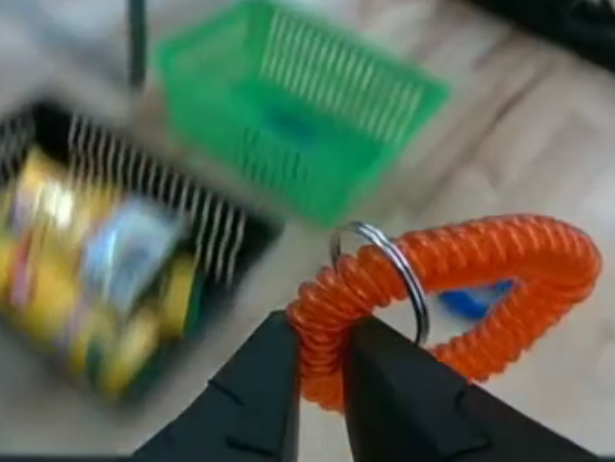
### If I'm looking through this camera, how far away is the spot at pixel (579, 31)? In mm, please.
524

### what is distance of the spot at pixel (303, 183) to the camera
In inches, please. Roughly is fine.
13

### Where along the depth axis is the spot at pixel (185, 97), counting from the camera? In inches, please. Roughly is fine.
13

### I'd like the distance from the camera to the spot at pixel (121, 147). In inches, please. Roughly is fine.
12

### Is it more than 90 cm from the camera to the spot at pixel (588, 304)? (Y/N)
N

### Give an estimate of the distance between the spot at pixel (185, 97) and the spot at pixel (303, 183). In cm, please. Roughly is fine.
9

